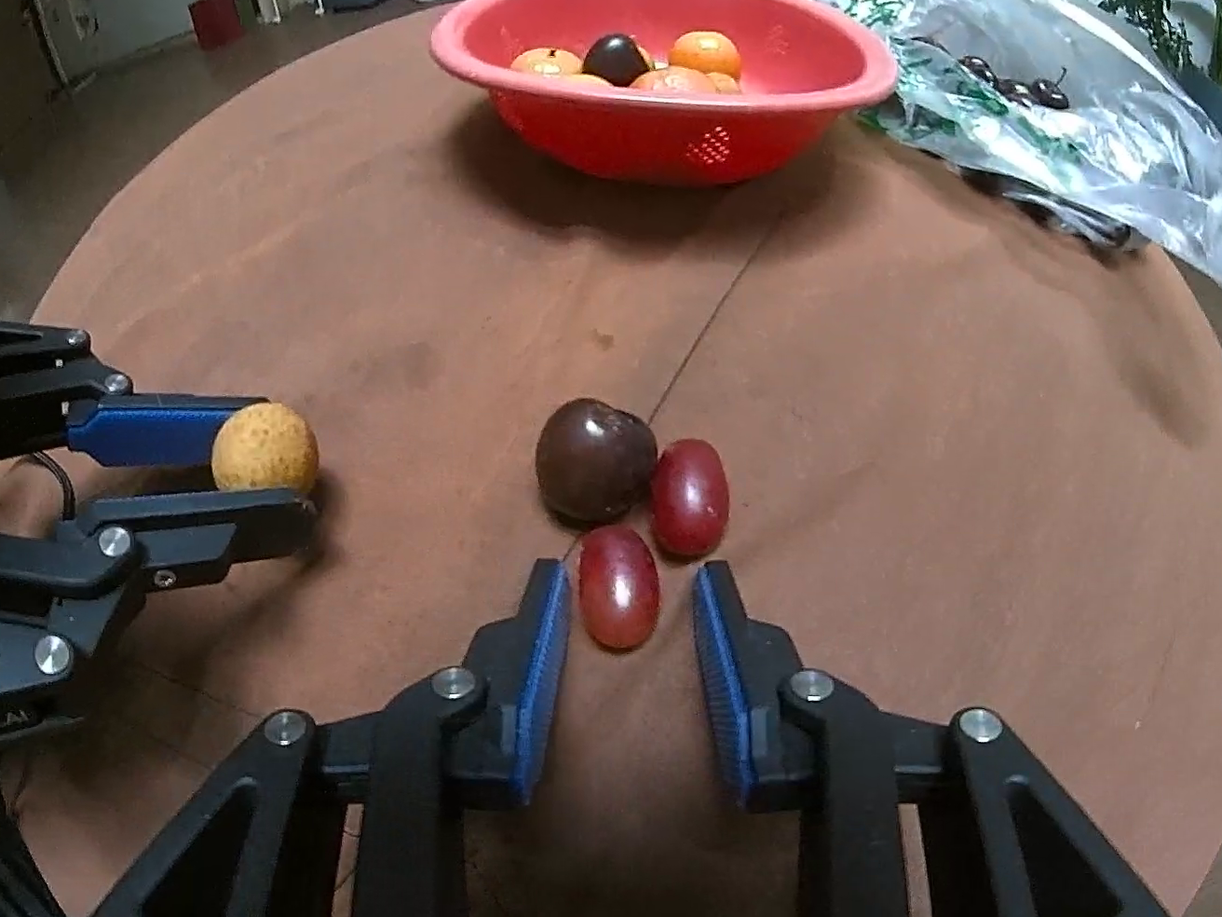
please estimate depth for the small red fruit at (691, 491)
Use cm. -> 12.7 cm
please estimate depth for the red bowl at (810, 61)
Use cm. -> 22.7 cm
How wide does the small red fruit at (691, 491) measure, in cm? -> 1.8 cm
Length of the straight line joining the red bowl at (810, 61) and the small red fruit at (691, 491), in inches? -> 9.1 in
